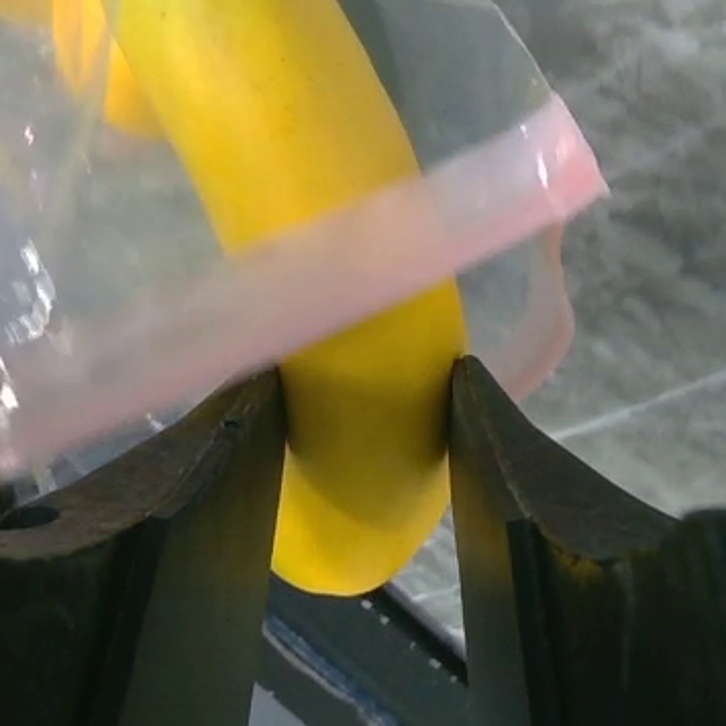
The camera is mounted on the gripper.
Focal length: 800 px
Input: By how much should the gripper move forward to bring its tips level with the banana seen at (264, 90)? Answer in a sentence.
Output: Along the gripper's pointing direction, the banana seen at (264, 90) lies ahead of the fingertips by 0.9cm.
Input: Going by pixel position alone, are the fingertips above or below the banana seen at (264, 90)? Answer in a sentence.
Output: In the picture, the fingertips are below the banana seen at (264, 90).
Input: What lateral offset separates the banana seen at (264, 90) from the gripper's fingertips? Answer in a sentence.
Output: Relative to the jaws, the side-to-side position of the banana seen at (264, 90) is 1.3cm to the left.
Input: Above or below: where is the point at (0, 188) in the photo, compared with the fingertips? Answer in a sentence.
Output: The point at (0, 188) appears above the fingertips in the photo.
